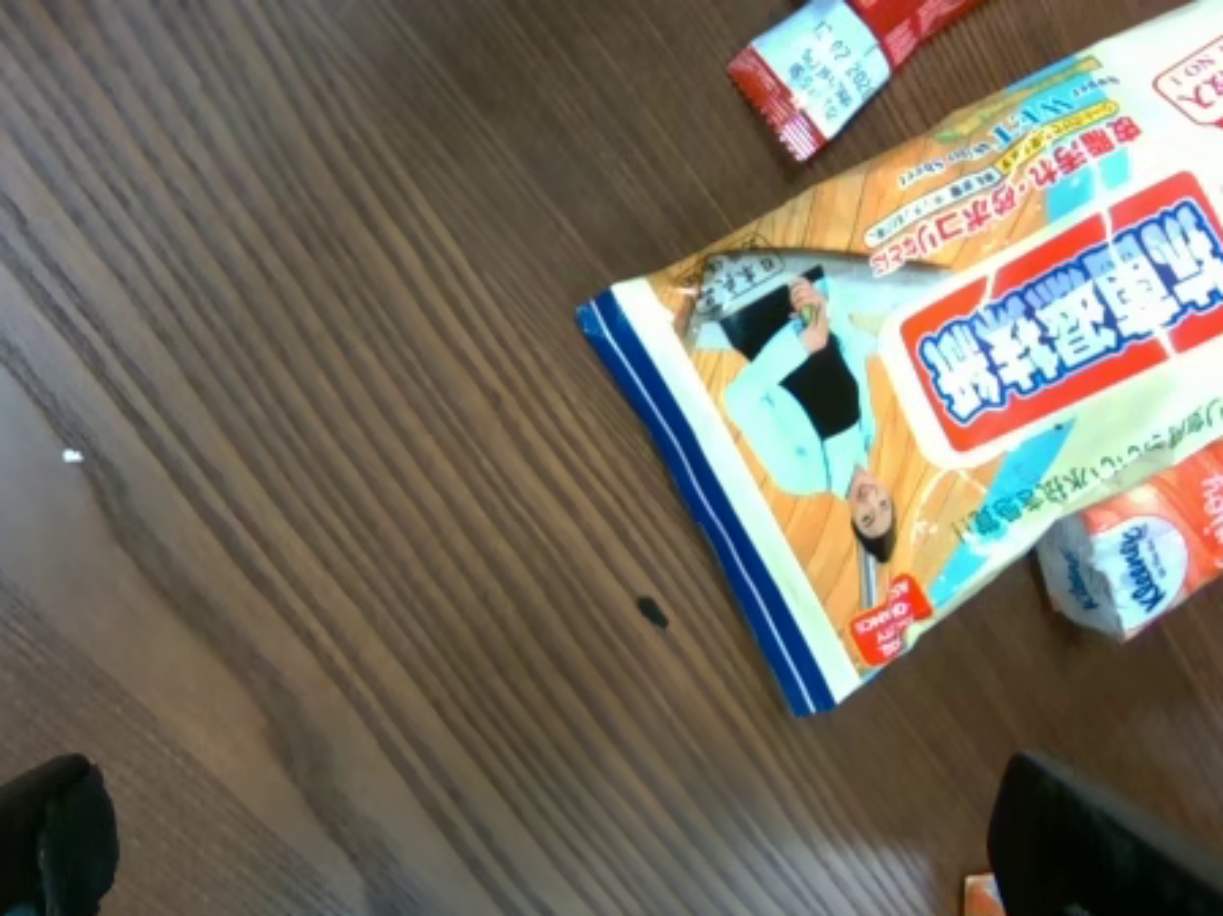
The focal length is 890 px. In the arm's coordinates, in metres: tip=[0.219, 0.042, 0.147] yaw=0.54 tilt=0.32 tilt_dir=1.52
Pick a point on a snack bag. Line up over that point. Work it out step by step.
Snack bag: pixel (1099, 286)
Where the gripper would land: (445, 503)
Gap right in the image: about 0.169 m
Gap up in the image: about 0.062 m
Image right, in the arm's axes = (cos(yaw), sin(yaw)) = (cos(0.54), sin(0.54)) = (0.858, 0.514)
Image up, in the arm's axes = (-sin(yaw), cos(yaw)) = (-0.514, 0.858)
Move = gap right * image right + gap up * image up = 0.169 * (0.858, 0.514) + 0.062 * (-0.514, 0.858) = (0.113, 0.140) m
New position = tip + move = (0.219, 0.042) + (0.113, 0.140) = (0.332, 0.182) m
Length of the move = sqrt(0.113^2 + 0.140^2) = 0.180 m
Lined up to begin with (within 0.02 m)? 0.180 >= 0.02, so no
